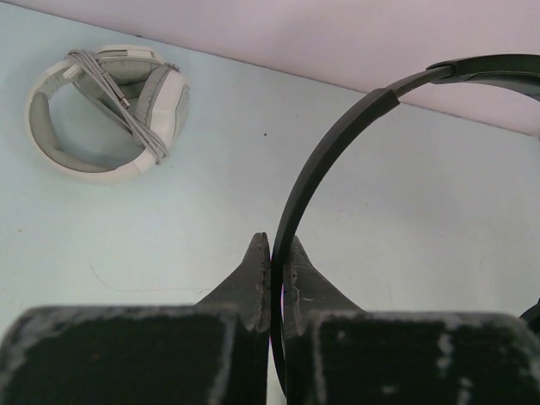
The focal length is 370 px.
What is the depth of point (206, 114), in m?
0.585
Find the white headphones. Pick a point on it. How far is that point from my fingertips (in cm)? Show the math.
Where the fingertips would meet: at (278, 243), depth ~ 14.9 cm
White headphones: at (119, 74), depth ~ 46.5 cm
Forward = object depth - fingertip depth = 46.5 - 14.9 = 31.6 cm
Right of the fingertips ~ -20.7 cm
Down from the fingertips ~ -17.6 cm
Total distance = sqrt(forward**2 + right**2 + down**2) = sqrt(31.6**2 + (-20.7)**2 + (-17.6)**2) = 41.7 cm
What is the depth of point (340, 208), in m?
0.605
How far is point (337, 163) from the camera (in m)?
0.634
